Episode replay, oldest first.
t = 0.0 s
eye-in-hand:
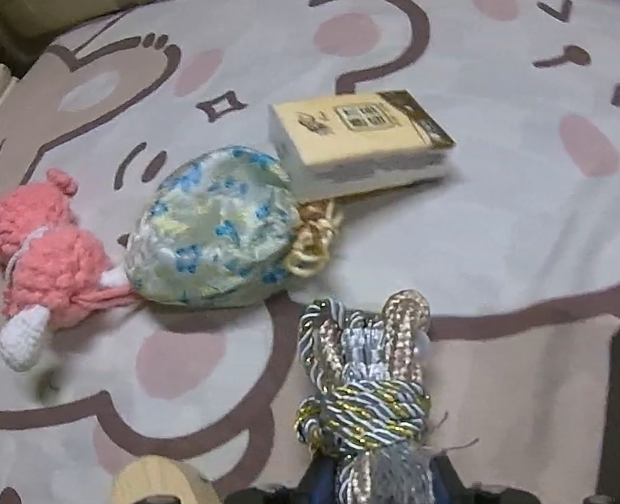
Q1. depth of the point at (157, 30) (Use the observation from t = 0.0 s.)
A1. 38.3 centimeters.

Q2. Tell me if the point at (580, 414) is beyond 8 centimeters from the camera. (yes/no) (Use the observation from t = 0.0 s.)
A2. Yes.

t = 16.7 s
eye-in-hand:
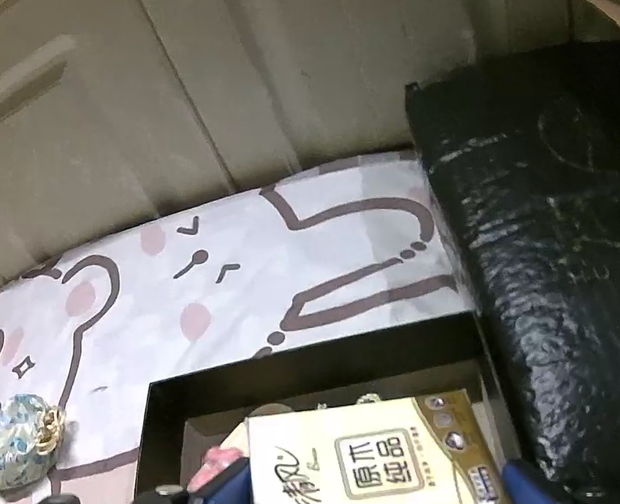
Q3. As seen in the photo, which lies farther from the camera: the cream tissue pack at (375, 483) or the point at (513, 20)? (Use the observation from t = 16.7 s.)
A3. The point at (513, 20).

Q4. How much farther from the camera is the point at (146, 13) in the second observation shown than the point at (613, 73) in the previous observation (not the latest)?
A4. 12.4 centimeters.

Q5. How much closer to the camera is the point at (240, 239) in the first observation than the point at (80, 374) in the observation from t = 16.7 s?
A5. 19.7 centimeters.

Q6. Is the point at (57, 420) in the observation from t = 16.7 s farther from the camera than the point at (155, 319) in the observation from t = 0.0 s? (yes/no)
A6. Yes.

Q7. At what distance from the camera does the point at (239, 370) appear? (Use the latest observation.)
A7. 28.1 centimeters.

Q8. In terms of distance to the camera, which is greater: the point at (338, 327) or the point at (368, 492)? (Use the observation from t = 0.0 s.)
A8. The point at (338, 327).

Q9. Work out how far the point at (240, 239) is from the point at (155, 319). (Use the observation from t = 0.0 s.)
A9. 6.8 centimeters.

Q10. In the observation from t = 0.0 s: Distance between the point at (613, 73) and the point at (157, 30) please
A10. 34.2 centimeters.

